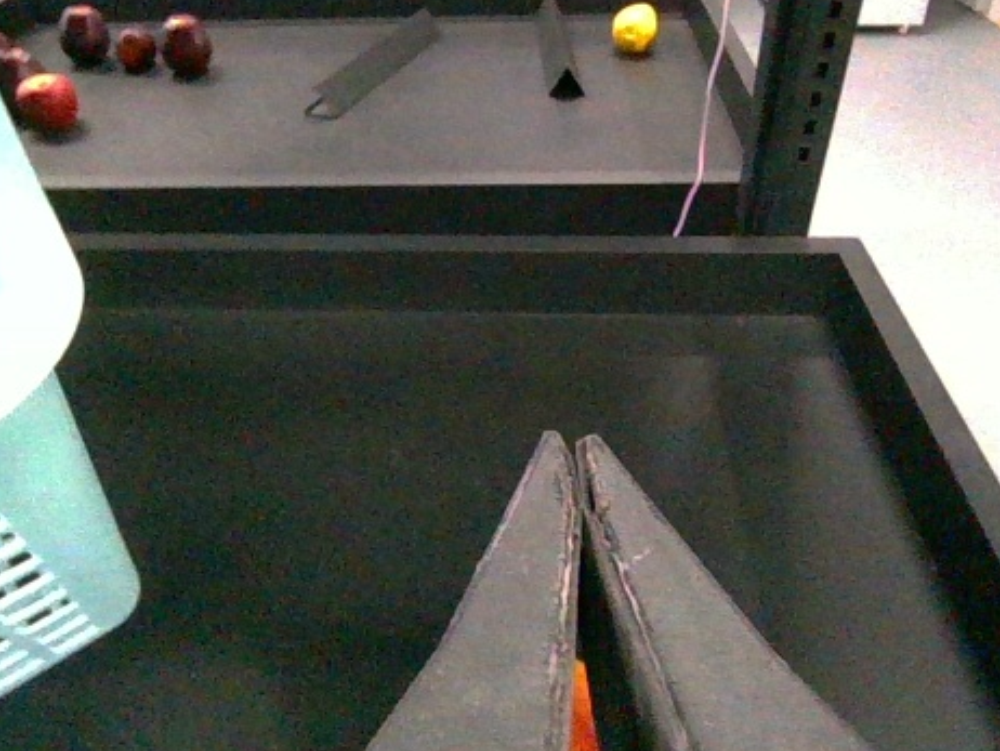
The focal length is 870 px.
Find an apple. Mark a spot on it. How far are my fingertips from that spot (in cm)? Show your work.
Where the fingertips would meet: pixel (568, 465), depth ≈ 10.0 cm
Apple: pixel (46, 98), depth ≈ 113.2 cm
Forward = object depth − fingertip depth = 113.2 − 10.0 = 103.2 cm
Right of the fingertips ≈ -60.8 cm
Down from the fingertips ≈ -25.2 cm
Distance = √(forward² + right² + down²) = √(103.2² + (-60.8)² + (-25.2)²) = 122.4 cm
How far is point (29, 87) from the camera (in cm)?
113.4
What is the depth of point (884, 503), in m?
0.611
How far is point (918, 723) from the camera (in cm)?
47.8
